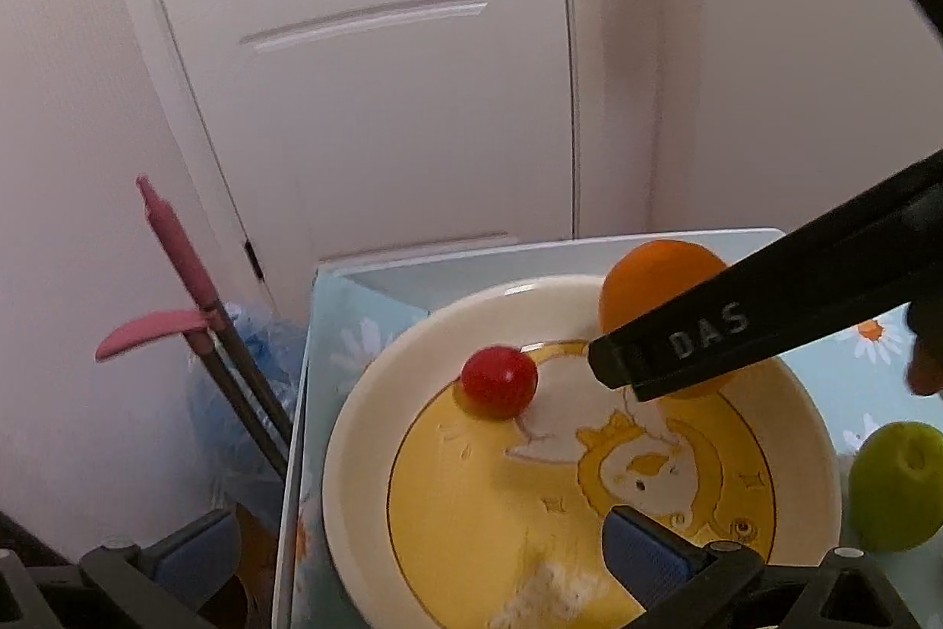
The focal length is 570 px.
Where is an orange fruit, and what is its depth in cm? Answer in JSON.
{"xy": [657, 271], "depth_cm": 18.9}
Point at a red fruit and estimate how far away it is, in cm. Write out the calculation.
Position in the image: (497, 377)
Endpoints: (460, 382), (536, 382)
Apparent span = 536 − 460 = 76 px
Physical span ≈ 3.3 cm
Distance = focal length × physical span ÷ apparent span = 570 × 3.3 ÷ 76 = 24.8 cm
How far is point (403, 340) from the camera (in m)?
0.256
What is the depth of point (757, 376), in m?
0.220
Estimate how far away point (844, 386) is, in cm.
23.8
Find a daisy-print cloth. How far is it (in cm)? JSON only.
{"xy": [852, 370], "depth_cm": 24.3}
